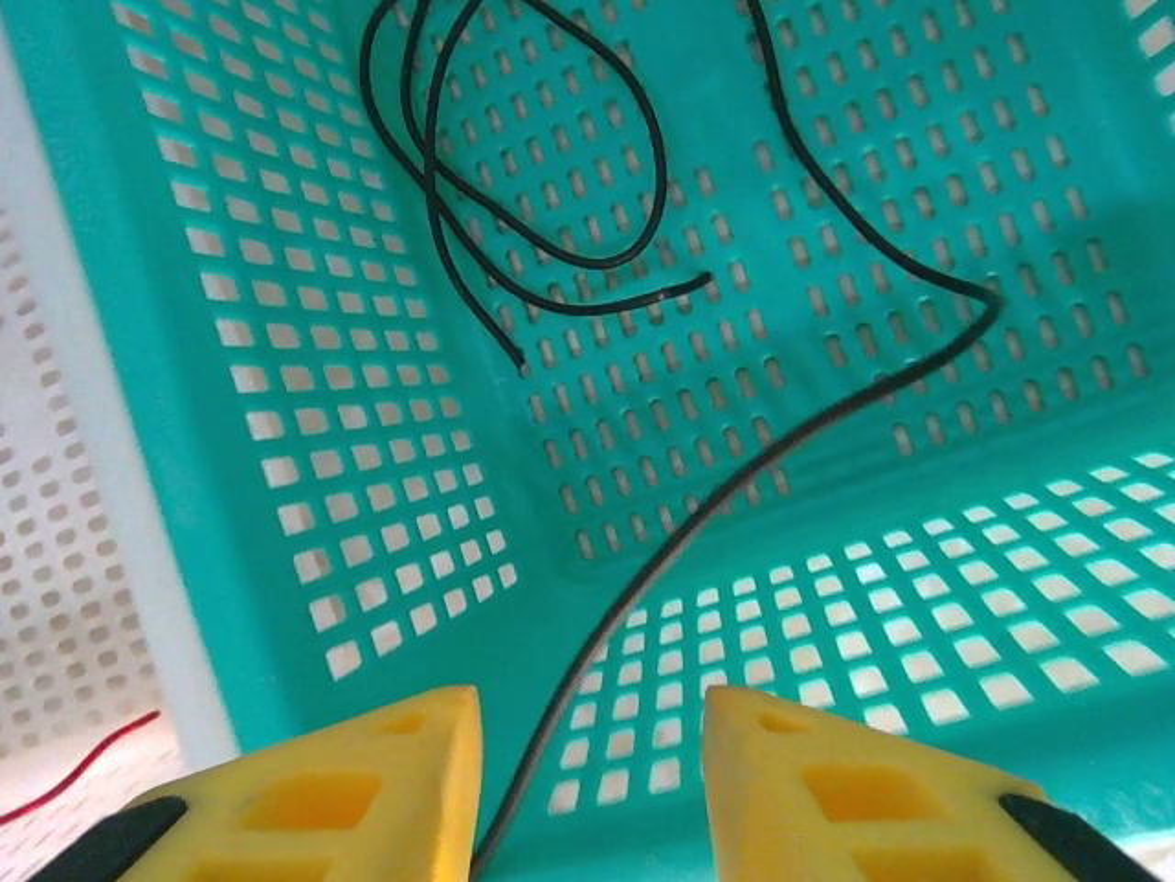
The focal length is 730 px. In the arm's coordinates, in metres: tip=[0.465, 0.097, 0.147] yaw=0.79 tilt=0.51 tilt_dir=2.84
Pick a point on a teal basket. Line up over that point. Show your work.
Teal basket: at (401, 515)
Going straight down, the gripper lands at: (694, 568)
Gap right in the image: about -0.068 m
Gap up in the image: about 0.019 m
Image right, in the arm's axes = (cos(yaw), sin(yaw)) = (cos(0.79), sin(0.79)) = (0.704, 0.710)
Image up, in the arm's axes = (-sin(yaw), cos(yaw)) = (-0.710, 0.704)
Move = gap right * image right + gap up * image up = -0.068 * (0.704, 0.710) + 0.019 * (-0.710, 0.704) = (-0.061, -0.035) m
New position = tip + move = (0.465, 0.097) + (-0.061, -0.035) = (0.404, 0.062) m
Length of the move = sqrt((-0.061)^2 + (-0.035)^2) = 0.070 m
Lined up to begin with (within 0.02 m)? 0.070 >= 0.02, so no
